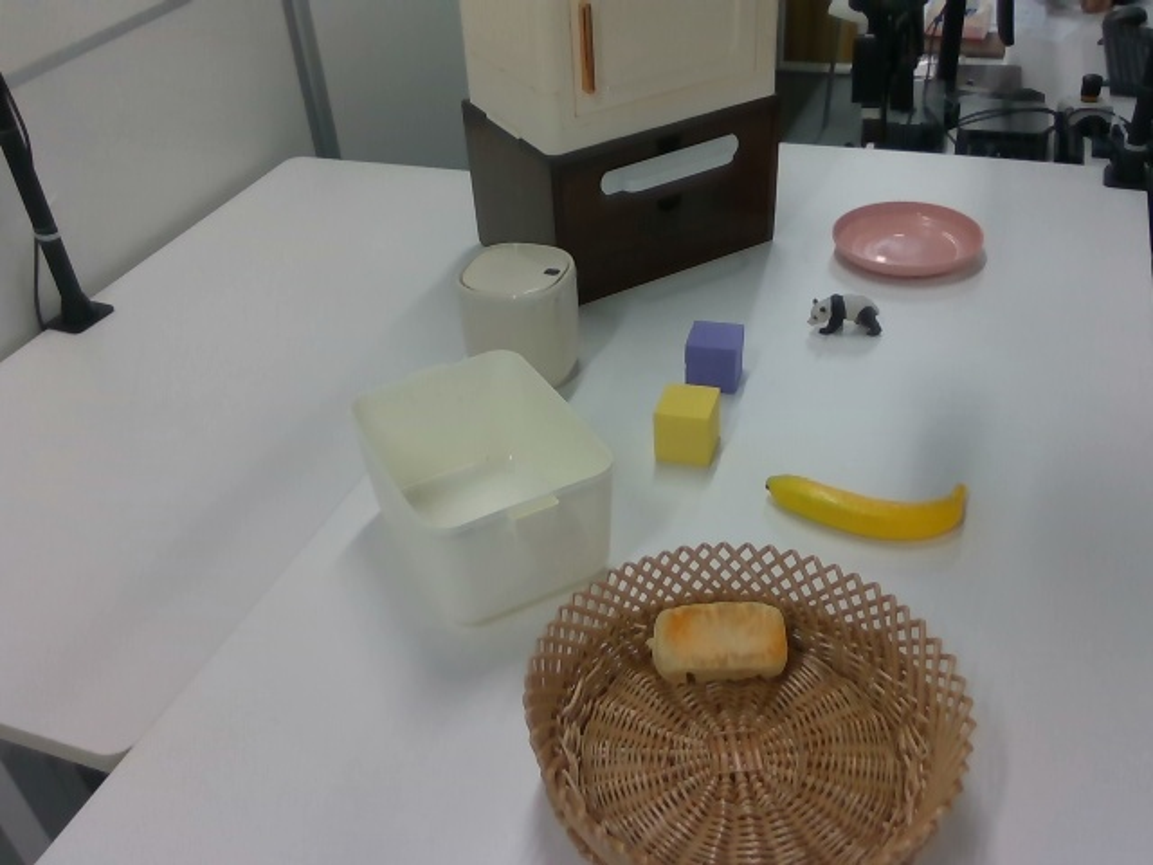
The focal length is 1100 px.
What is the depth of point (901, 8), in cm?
97.7
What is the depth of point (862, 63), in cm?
98.3
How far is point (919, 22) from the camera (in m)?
1.063
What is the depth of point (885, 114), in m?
1.019
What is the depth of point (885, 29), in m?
0.988
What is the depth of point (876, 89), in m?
0.986
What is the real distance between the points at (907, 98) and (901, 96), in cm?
0.6
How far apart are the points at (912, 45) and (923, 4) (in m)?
0.062
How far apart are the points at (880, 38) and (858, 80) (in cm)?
3.9
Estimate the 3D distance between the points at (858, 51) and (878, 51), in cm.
1.8
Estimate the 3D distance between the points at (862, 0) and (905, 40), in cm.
5.5
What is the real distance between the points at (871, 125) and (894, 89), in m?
0.100
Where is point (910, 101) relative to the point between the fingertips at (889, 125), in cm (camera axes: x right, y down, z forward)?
2.8, -2.9, 2.1
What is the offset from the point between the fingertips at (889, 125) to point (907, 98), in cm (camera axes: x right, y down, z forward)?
2.4, -3.3, 2.1
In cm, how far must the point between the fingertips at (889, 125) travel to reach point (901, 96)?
4.6
